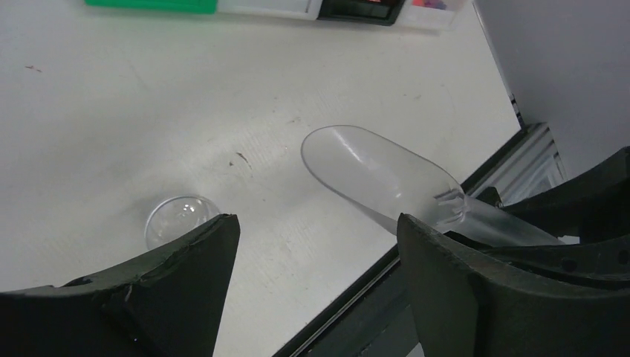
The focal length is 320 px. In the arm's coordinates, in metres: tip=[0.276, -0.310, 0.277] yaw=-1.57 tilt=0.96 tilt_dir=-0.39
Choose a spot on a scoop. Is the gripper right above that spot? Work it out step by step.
Scoop: at (427, 189)
Where the gripper would land: (213, 194)
Error right in the image ≈ 0.105 m
Error up in the image ≈ 0.013 m
Image right, in the arm's axes = (cos(yaw), sin(yaw)) = (cos(-1.57), sin(-1.57)) = (0.001, -1.000)
Image up, in the arm's axes = (-sin(yaw), cos(yaw)) = (1.000, 0.001)
Move = error right × image right + error up × image up = 0.105 × (0.001, -1.000) + 0.013 × (1.000, 0.001) = (0.013, -0.105) m
Target = tip + move = (0.276, -0.310) + (0.013, -0.105) = (0.289, -0.415) m
Length of the move = √(0.013² + (-0.105)²) = 0.106 m
Lined up (within 0.02 m)? 0.106 ≥ 0.02, so no
